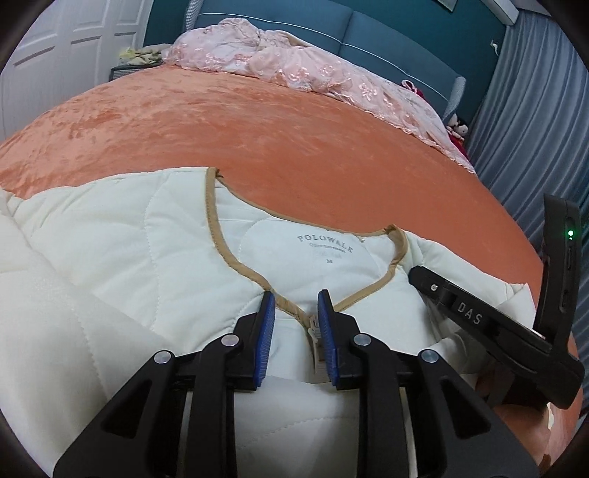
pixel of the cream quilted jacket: (129, 257)
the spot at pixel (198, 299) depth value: 104 millimeters
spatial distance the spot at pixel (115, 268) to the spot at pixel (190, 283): 47 millimeters
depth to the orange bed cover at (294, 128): 349 millimeters
